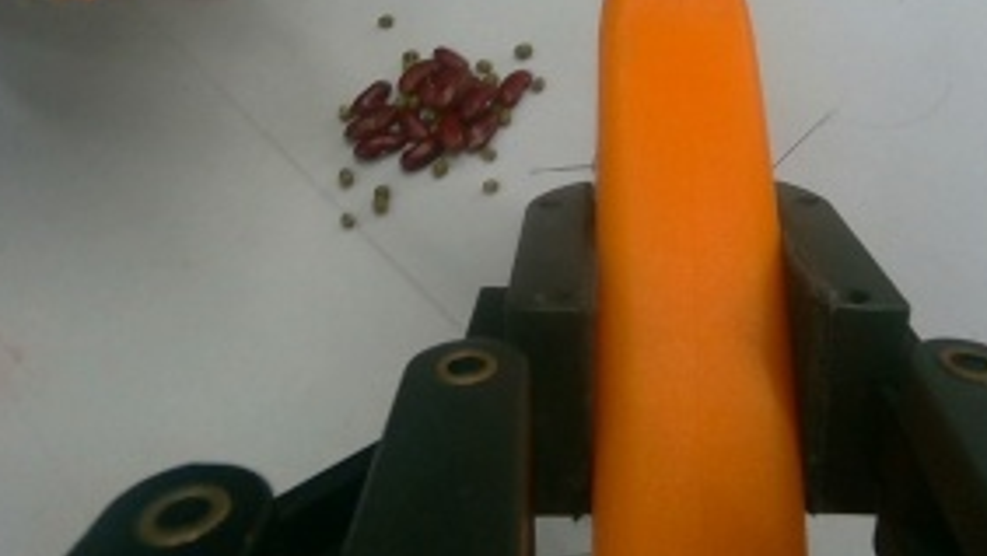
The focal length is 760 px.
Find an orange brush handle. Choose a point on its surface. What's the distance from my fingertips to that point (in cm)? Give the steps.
Where the fingertips would meet: pixel (664, 246), depth ~ 11.2 cm
Orange brush handle: pixel (701, 526), depth ~ 7.4 cm
Ahead = object depth - fingertip depth = 7.4 - 11.2 = -3.8 cm
Right of the fingertips ~ 0.1 cm
Down from the fingertips ~ 2.5 cm
Distance = sqrt(ahead**2 + right**2 + down**2) = sqrt((-3.8)**2 + 0.1**2 + 2.5**2) = 4.5 cm
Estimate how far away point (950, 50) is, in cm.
26.9
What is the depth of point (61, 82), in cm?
25.0
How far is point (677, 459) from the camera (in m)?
0.077
